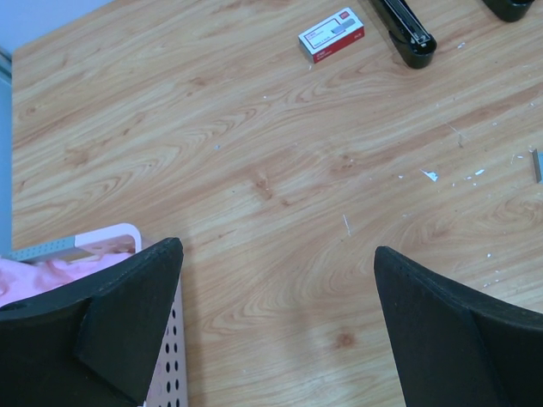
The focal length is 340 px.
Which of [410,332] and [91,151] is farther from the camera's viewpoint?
[91,151]

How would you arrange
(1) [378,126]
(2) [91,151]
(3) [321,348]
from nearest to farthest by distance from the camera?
1. (3) [321,348]
2. (1) [378,126]
3. (2) [91,151]

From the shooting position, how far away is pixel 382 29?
393mm

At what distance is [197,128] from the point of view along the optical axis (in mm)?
411

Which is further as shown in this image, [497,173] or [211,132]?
[211,132]

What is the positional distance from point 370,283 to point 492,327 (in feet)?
0.799

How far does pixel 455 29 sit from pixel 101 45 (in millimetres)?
489

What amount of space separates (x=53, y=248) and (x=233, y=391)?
0.204 meters

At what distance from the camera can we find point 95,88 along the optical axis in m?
0.484

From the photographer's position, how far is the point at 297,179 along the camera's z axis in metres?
0.353

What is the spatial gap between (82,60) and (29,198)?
8.91 inches

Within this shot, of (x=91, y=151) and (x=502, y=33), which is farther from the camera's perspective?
(x=91, y=151)

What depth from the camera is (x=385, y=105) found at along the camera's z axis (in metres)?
0.358

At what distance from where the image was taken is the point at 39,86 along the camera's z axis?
51.7 cm

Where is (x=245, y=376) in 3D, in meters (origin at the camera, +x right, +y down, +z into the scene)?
(-0.024, 0.156, 0.298)

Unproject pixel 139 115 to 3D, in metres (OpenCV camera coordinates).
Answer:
(-0.173, -0.116, 0.444)

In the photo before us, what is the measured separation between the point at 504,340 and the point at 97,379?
3.63 inches

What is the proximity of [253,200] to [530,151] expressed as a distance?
0.878 ft

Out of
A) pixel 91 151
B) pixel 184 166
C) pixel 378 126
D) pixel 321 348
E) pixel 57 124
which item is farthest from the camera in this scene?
pixel 57 124

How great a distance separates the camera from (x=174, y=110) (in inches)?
16.96

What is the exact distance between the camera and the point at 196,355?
12.42 inches

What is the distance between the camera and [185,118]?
0.421 metres

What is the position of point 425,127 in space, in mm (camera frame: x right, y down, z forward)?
(157, -77, 337)
